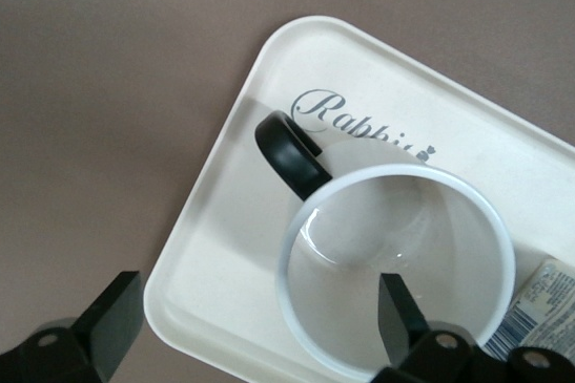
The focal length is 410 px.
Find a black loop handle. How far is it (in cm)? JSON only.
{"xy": [288, 150], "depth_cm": 16.9}
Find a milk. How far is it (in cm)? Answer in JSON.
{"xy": [567, 320], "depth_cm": 21.7}
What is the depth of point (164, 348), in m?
0.263
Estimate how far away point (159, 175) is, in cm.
24.3
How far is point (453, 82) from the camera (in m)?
0.227
